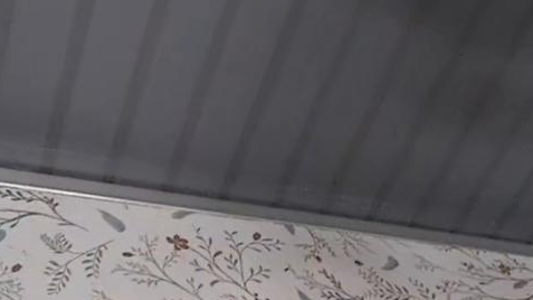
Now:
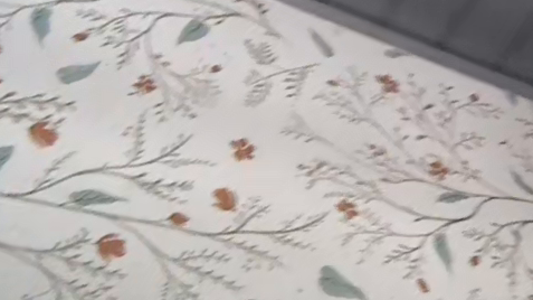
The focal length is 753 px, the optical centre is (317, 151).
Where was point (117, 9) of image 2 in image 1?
out of view
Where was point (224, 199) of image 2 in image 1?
out of view
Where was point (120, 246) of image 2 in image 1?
out of view
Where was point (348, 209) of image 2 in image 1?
out of view
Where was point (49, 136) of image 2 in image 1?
out of view
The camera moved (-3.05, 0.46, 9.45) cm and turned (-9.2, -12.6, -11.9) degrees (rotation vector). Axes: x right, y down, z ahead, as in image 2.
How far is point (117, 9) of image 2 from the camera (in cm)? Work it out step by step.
Same point in image 1: out of view, so can't triangulate
Depth by eye: about 49.5 cm
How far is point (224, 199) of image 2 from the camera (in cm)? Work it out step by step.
Same point in image 1: out of view, so can't triangulate
Depth by eye: about 43.8 cm
